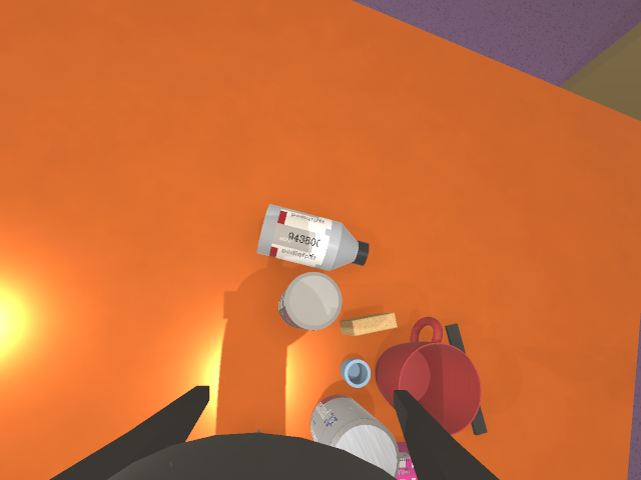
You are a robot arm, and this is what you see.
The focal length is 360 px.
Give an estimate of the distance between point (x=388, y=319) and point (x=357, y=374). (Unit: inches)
3.8
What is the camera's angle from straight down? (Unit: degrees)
16
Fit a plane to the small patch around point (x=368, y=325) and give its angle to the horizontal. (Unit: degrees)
0
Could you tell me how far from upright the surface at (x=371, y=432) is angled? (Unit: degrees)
90
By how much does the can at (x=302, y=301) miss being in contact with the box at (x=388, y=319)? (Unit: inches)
1.1
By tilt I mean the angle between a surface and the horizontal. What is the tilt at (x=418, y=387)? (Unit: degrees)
0
